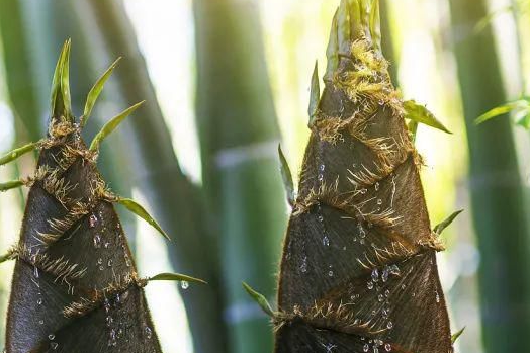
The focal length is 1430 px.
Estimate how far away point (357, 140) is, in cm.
86.8
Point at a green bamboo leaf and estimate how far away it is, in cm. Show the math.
Pixel: (62, 85)
Opposite edges: (61, 117), (66, 38)
Apparent size = sqrt((66 - 61)**2 + (117 - 38)**2) = 79 px
Actual size ~ 4.8 cm
Distance from the camera = focal length * actual size / apparent size = 1430 * 4.8 / 79 = 86.9 cm
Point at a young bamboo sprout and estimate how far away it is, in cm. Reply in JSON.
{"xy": [81, 321], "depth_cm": 84.6}
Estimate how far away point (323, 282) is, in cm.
84.9
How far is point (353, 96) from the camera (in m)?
0.872
